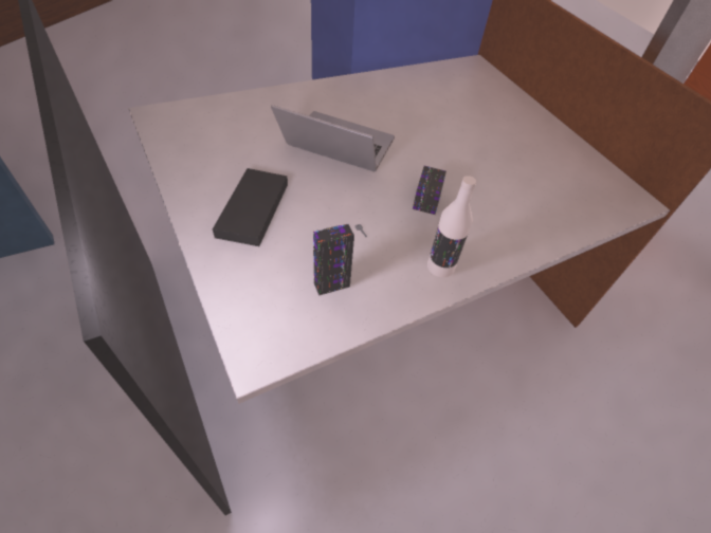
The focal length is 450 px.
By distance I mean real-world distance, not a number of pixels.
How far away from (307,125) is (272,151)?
191mm

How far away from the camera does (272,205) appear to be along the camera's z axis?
124.4cm

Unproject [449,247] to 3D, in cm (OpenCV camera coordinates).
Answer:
(23.0, -4.6, 107.7)

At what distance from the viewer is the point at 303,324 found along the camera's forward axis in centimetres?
105.7

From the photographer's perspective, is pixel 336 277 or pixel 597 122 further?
pixel 597 122

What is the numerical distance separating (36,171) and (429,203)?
6.966 ft

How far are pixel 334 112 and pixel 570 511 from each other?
1640 mm

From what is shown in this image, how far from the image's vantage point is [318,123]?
1270mm

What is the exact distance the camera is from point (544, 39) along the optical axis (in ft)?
5.441

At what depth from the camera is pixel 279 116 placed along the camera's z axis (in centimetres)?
132.2

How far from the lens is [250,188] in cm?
128.0

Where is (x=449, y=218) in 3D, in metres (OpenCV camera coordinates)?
(0.219, -0.113, 1.024)

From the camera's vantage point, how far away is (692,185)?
1.319 m

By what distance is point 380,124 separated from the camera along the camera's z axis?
5.216ft

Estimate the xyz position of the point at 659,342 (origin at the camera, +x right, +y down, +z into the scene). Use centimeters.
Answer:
(142.6, 35.5, 196.2)

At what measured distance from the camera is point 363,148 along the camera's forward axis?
1.308m

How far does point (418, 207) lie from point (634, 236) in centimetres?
88.4

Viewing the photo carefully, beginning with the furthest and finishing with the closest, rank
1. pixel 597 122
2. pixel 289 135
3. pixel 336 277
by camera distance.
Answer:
pixel 597 122
pixel 289 135
pixel 336 277

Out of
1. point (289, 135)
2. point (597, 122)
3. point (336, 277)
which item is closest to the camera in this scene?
point (336, 277)

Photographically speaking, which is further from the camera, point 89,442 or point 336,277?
point 89,442

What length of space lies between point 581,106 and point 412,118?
641 millimetres

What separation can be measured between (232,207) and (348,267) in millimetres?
385
